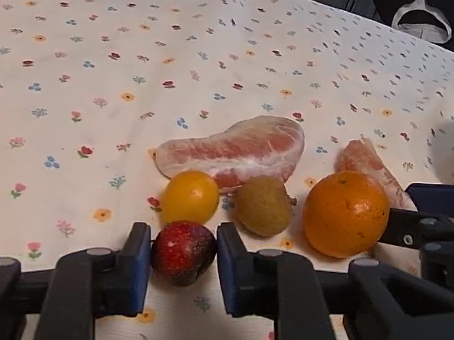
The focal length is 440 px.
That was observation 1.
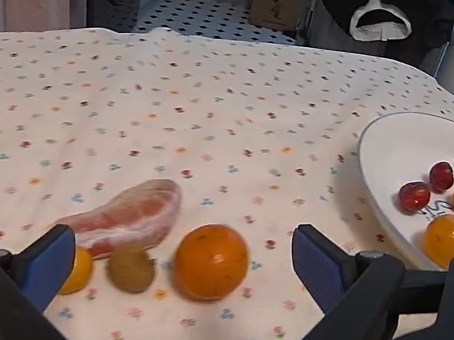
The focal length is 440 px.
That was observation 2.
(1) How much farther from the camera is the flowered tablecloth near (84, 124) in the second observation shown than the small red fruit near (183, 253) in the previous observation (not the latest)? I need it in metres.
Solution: 0.199 m
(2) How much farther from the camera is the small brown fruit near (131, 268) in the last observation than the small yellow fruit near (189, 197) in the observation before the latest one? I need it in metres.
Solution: 0.039 m
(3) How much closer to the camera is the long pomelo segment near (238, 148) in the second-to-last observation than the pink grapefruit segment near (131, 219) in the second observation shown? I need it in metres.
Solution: 0.034 m
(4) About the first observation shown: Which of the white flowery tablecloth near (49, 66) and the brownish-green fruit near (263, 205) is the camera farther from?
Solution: the white flowery tablecloth
